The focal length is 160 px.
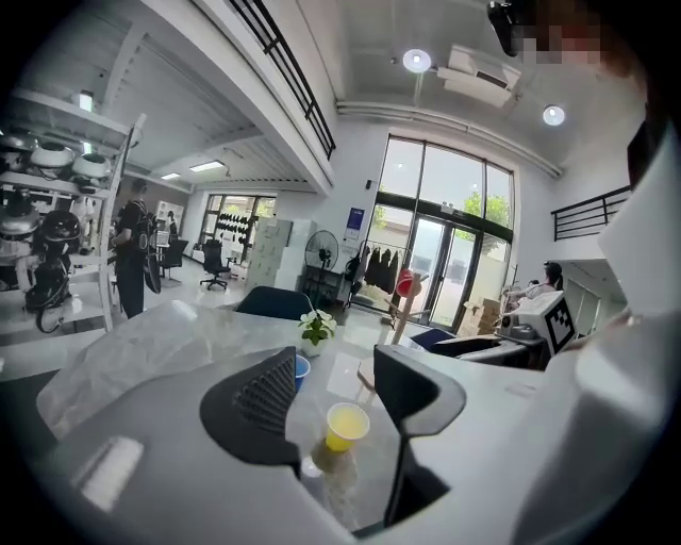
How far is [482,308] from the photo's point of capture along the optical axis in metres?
2.42

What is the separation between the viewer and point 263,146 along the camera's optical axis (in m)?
2.19

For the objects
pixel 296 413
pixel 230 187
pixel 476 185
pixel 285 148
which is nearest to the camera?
pixel 296 413

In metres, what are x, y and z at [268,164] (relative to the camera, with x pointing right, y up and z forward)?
(-1.413, 2.215, 2.882)

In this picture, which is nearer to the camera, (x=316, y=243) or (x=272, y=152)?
(x=272, y=152)

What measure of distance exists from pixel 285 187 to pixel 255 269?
7.091ft

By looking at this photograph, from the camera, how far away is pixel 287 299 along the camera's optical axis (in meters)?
0.79

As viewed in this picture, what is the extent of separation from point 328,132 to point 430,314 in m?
4.72

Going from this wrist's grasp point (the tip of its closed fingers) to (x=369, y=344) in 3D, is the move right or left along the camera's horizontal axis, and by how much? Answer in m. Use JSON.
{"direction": "right", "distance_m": 0.138}

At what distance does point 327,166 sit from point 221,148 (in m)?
2.13

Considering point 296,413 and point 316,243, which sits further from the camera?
point 316,243

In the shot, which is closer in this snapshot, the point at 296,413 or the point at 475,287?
the point at 296,413

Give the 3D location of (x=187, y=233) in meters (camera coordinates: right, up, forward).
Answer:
(-5.329, 1.293, 4.491)

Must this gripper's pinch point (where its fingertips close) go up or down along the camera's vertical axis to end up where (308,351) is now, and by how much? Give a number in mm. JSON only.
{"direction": "down", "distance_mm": 204}

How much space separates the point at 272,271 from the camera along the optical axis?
336.7 cm

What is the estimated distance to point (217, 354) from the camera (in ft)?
1.15

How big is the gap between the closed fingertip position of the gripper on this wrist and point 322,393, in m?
0.34

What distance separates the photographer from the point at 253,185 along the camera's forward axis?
3.94 meters

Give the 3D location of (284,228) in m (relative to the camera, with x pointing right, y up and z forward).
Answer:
(-1.099, 0.885, 3.297)

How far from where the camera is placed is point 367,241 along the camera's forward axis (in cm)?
336.8

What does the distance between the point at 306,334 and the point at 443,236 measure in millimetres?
3867

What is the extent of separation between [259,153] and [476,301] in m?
5.35

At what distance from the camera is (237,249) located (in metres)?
4.47

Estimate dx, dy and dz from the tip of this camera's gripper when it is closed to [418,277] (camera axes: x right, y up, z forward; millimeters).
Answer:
(220, 32, 303)

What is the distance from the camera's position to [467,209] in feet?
9.93

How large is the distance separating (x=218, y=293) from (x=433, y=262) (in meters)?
4.72

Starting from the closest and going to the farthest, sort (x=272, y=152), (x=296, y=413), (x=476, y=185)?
(x=296, y=413), (x=272, y=152), (x=476, y=185)
